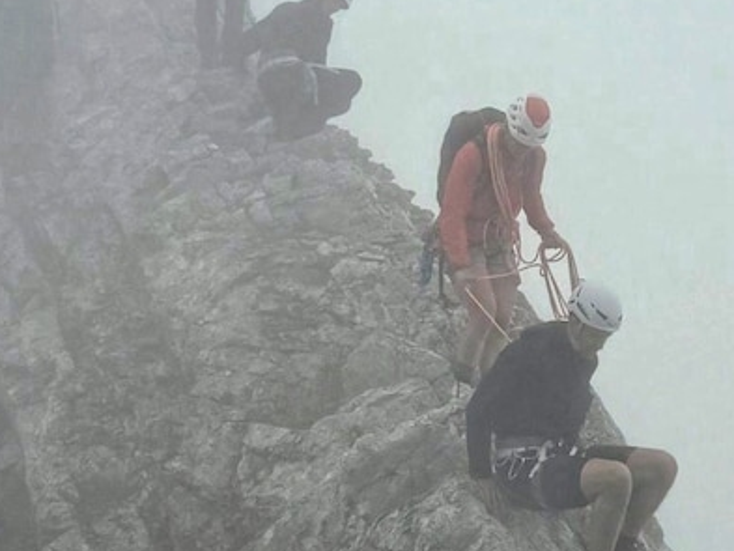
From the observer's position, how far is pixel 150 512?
42.9 ft

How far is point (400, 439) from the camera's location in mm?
11534

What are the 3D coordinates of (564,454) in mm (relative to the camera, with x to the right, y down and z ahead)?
(2218, 2003, 9207)

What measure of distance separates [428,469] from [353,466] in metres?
1.16

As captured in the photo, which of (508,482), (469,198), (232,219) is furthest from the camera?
(232,219)

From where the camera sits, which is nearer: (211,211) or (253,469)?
(253,469)

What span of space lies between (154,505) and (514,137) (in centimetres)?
778

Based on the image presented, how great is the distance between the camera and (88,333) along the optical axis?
55.2 feet

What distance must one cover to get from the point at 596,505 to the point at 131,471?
26.4ft

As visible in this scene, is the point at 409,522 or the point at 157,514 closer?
the point at 409,522

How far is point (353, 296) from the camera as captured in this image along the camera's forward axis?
15.7 m

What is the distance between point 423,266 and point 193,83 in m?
11.7

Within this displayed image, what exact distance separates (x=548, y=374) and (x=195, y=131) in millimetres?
14055

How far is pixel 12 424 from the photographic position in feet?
50.4

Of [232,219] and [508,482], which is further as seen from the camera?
[232,219]

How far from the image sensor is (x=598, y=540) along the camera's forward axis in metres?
8.89

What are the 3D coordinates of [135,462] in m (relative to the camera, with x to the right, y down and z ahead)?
(-3.71, 3.01, 13.92)

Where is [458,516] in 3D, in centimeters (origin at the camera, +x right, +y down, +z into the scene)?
(112, 291, 1008)

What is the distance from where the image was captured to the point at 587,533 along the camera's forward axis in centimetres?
899

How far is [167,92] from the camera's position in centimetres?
2248

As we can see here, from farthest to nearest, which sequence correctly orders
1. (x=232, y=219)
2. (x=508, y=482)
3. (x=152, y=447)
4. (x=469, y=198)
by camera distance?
(x=232, y=219)
(x=152, y=447)
(x=469, y=198)
(x=508, y=482)

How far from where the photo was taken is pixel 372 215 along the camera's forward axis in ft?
58.4

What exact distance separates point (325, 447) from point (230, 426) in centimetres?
197
